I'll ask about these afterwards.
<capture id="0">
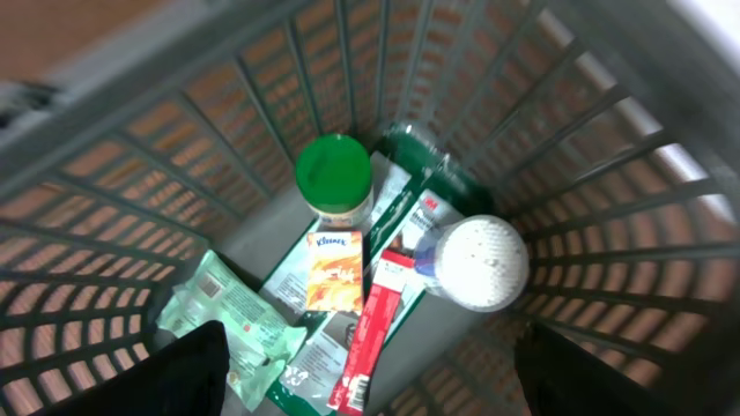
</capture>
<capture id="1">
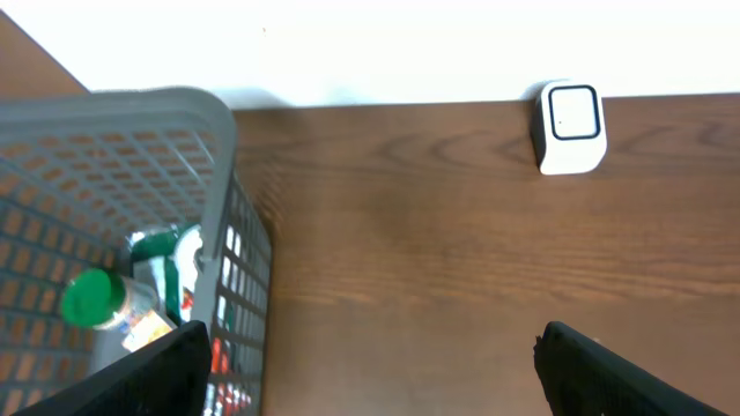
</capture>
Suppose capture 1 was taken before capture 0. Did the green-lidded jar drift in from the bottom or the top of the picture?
the bottom
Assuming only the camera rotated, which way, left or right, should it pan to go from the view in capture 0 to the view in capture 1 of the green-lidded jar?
right
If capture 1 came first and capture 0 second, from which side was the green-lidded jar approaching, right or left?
left
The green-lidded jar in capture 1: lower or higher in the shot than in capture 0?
lower
